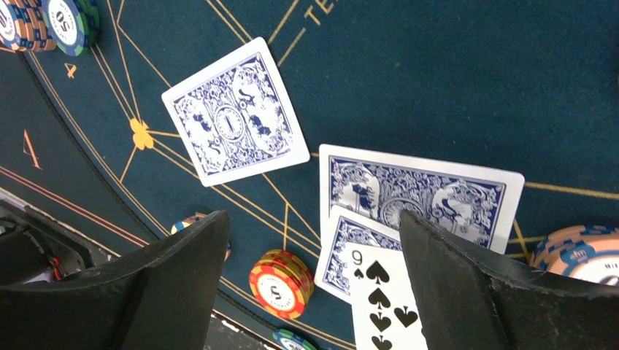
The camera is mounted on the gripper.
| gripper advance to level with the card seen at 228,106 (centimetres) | 7 |
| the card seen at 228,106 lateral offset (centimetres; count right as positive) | -5 |
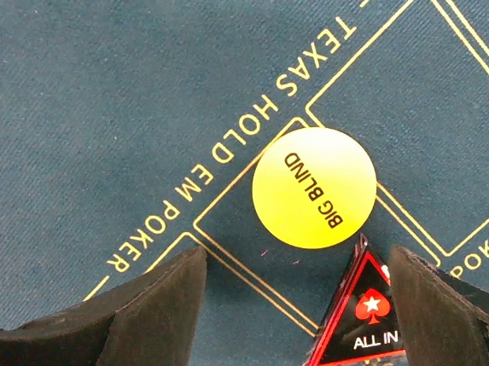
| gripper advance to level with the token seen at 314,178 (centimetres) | 2 |
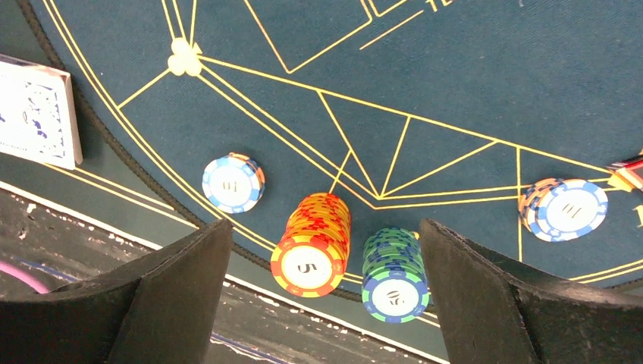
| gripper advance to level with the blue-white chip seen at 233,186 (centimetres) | 7 |
